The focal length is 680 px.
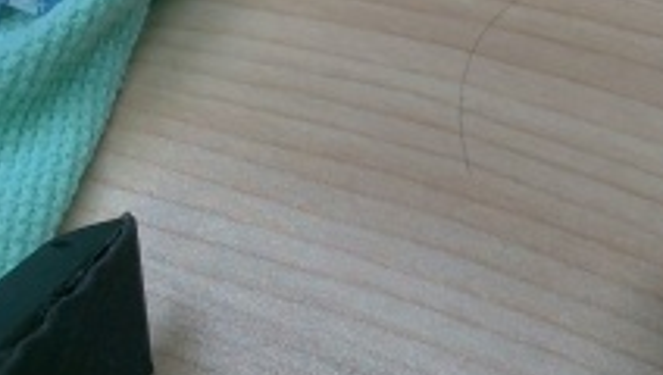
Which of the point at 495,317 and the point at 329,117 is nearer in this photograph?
the point at 495,317

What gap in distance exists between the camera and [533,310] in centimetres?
9.9

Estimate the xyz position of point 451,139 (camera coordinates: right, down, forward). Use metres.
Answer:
(0.021, -0.008, 0.116)

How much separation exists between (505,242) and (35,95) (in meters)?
0.080

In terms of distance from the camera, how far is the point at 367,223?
109 mm

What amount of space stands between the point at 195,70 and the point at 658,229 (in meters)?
0.085

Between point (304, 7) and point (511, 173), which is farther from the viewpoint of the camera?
point (304, 7)

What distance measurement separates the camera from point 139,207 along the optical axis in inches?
4.45

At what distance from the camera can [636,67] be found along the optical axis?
121 millimetres

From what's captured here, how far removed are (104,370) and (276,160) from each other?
1.94 inches

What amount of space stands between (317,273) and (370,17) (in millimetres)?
54

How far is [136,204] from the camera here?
4.46 inches

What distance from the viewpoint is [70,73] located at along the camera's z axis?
0.118m

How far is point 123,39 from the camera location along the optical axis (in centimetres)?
12.3

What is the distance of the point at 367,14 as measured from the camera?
0.131 meters

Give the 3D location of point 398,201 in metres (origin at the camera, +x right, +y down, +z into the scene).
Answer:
(0.011, 0.002, 0.110)

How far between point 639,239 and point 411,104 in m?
0.044

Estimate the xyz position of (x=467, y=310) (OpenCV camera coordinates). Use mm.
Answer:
(20, 18, 100)

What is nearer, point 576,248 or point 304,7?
point 576,248

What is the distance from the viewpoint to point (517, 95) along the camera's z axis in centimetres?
12.0

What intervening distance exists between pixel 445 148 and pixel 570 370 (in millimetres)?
41
